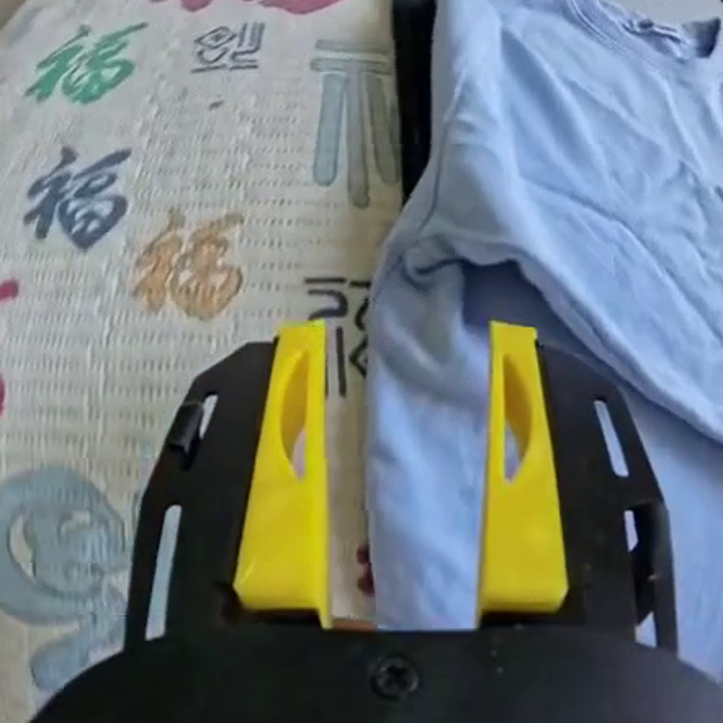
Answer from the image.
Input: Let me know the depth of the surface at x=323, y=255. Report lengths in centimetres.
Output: 31.9
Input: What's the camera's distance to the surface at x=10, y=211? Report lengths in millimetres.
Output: 326
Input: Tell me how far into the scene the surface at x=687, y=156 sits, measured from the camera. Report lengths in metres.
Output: 0.353
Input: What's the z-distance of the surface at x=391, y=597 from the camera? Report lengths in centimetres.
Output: 26.9
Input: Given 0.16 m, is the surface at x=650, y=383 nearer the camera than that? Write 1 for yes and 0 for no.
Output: 0
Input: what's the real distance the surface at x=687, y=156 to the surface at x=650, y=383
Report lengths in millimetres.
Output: 262
